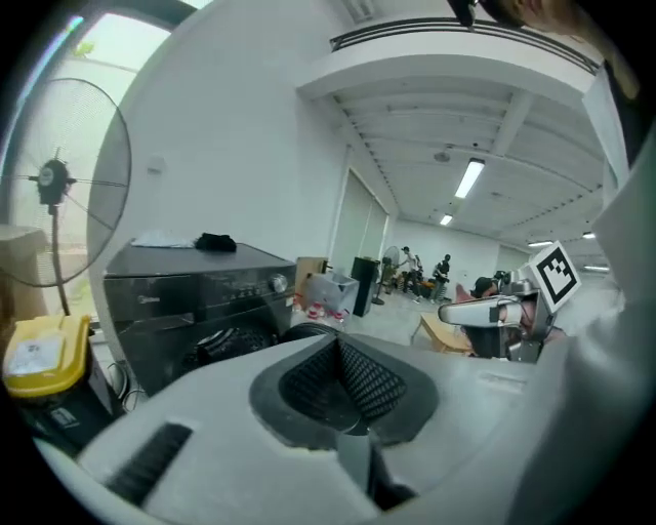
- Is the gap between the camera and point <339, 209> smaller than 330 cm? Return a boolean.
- True
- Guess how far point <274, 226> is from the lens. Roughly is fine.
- About 137 cm
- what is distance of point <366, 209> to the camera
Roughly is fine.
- About 352 cm
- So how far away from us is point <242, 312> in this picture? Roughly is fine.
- About 43 cm
